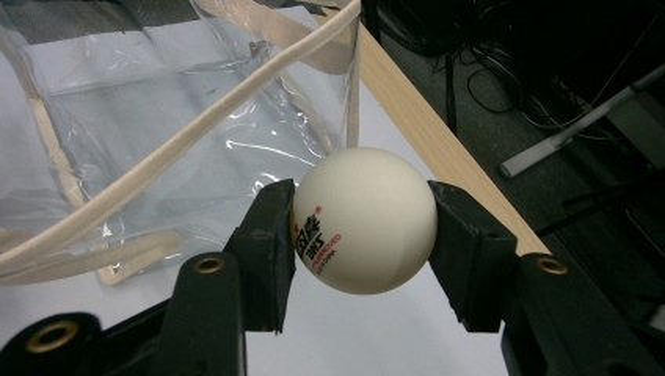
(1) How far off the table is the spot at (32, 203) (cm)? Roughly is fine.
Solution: It's 0 centimetres up.
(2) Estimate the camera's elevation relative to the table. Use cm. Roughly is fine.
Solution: The camera is at 31 centimetres.
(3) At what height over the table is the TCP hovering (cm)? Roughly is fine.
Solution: I'd estimate 22 centimetres.
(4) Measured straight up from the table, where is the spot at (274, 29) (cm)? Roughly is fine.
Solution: Its height is 13 centimetres.
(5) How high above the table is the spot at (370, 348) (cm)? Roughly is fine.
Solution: It's 0 centimetres up.
